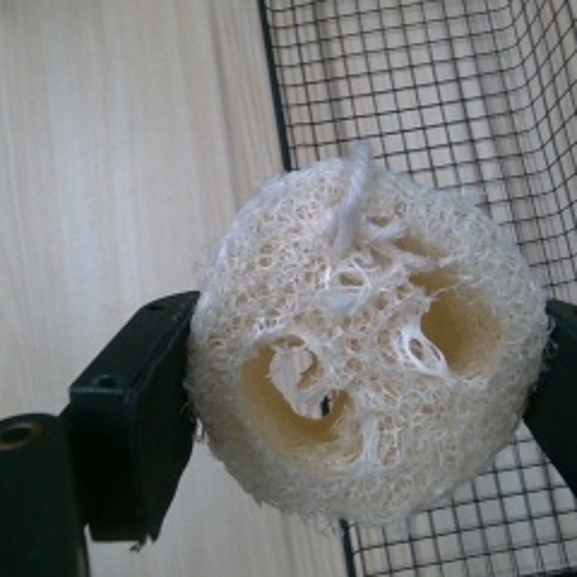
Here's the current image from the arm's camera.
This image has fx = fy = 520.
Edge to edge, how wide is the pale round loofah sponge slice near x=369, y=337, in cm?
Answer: Roughly 5.0 cm
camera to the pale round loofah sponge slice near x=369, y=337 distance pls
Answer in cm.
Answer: Roughly 7.2 cm
